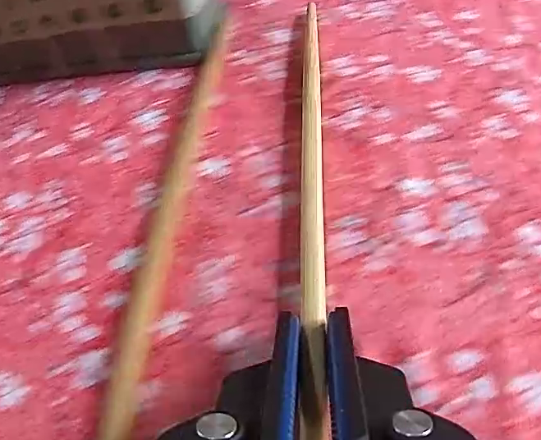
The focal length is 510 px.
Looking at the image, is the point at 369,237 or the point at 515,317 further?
the point at 369,237

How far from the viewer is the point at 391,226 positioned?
147mm

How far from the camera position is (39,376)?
13.1cm

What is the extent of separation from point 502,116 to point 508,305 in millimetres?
79

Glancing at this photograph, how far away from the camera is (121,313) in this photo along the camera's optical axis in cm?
14.1

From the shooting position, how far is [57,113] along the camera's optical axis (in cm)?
20.5

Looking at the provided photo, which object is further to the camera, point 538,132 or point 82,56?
point 82,56

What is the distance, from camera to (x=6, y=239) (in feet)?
0.538

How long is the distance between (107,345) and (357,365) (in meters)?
0.074

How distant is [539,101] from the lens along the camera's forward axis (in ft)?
0.571

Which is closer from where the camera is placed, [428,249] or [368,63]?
[428,249]

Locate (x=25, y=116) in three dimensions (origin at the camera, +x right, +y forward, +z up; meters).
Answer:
(-0.113, 0.209, 0.045)

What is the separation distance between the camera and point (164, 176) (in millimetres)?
172

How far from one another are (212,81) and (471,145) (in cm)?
10.5

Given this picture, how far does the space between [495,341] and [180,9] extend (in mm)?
169

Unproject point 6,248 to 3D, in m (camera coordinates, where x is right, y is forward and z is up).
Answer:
(-0.093, 0.161, -0.011)

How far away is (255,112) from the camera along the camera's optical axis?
0.614 feet

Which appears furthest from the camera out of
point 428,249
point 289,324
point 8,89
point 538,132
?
point 8,89

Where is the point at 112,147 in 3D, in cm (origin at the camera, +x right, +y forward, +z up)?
(-6.1, 18.6, 2.7)

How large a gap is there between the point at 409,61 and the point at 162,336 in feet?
0.474

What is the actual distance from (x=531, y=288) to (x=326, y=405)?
0.218 ft

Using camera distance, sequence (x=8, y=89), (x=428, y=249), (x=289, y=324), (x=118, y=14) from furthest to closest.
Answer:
(x=8, y=89) → (x=118, y=14) → (x=428, y=249) → (x=289, y=324)

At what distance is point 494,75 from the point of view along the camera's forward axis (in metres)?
0.186
